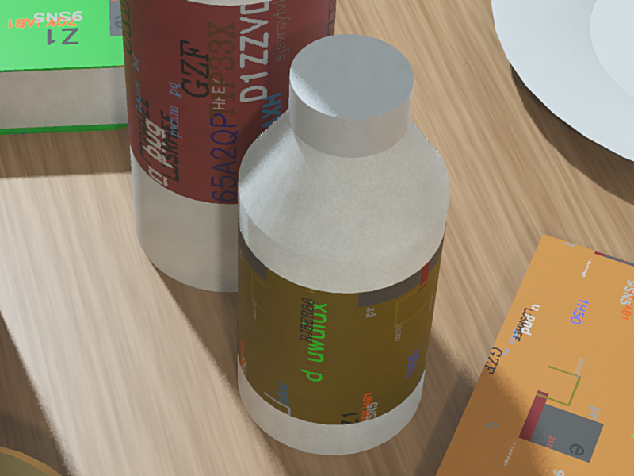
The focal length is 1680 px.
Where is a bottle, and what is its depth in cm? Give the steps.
Location: (339, 252)
Edge pixels: (238, 244), (442, 244)
Size in the image = 442 − 238 = 204 px
True size ≈ 5.3 cm
Depth = focal length × true size ÷ size in the image = 1680 × 5.3 ÷ 204 = 43.6 cm
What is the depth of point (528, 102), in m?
0.577
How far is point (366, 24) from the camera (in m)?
0.600
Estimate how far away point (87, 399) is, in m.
0.487
